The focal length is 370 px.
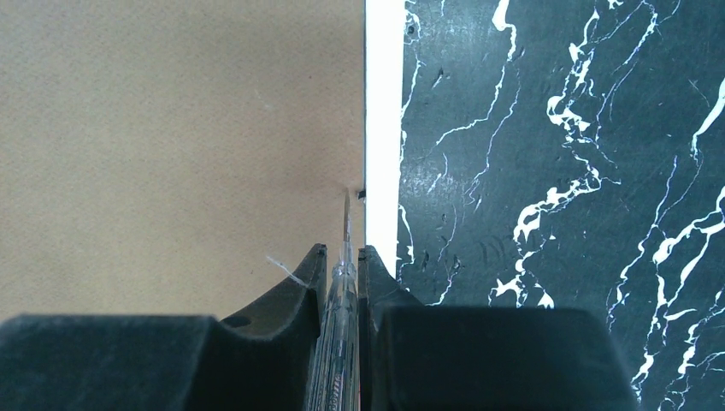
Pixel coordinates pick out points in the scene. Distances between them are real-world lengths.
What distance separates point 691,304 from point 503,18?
0.26 metres

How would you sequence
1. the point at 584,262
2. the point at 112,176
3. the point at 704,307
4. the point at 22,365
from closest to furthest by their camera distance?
the point at 22,365
the point at 112,176
the point at 584,262
the point at 704,307

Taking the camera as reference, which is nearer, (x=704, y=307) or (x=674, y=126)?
(x=674, y=126)

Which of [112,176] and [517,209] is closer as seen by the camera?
[112,176]

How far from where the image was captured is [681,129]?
0.22 m

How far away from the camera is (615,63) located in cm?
20.7

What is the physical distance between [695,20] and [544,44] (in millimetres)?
84

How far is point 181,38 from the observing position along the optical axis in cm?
17.4

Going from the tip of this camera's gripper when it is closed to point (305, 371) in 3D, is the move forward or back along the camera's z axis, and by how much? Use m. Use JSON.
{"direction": "back", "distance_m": 0.073}

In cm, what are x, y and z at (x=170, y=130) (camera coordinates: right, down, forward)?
(-9.9, -4.0, 18.9)

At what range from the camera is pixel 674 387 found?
0.32 m

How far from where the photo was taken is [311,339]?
0.281 ft

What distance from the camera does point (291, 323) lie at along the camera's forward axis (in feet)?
0.23

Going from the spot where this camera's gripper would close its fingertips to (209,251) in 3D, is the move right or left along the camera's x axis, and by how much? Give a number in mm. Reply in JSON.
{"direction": "left", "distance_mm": 83}

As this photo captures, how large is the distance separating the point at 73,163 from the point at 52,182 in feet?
0.06

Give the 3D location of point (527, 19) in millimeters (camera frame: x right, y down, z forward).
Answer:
(87, -101, 195)

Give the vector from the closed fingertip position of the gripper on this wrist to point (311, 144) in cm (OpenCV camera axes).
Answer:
(-1.9, -5.2, 4.7)

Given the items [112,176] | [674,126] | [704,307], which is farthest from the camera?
[704,307]

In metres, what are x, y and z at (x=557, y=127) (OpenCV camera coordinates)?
(0.116, -0.049, 0.219)

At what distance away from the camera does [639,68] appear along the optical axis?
0.684ft

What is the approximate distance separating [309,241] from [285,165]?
4.7 centimetres

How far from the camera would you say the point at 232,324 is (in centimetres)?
6.9

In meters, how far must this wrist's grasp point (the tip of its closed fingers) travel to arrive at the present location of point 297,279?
0.05

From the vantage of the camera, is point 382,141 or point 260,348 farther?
point 382,141

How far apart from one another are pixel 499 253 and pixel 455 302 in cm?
4.7

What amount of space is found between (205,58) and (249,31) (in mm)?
25

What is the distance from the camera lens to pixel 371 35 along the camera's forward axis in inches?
7.21
